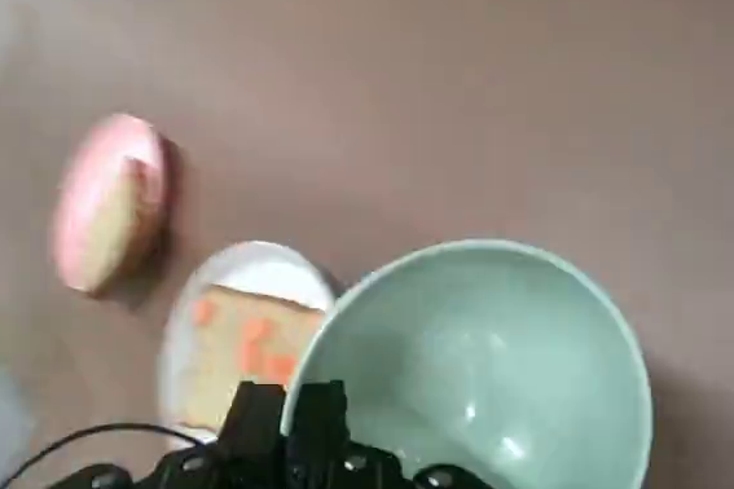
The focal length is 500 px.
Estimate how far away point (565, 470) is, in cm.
15.6
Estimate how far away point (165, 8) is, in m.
0.609
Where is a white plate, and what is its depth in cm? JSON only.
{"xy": [255, 267], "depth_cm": 39.7}
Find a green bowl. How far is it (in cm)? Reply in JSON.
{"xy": [482, 355], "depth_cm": 17.0}
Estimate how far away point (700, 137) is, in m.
0.239
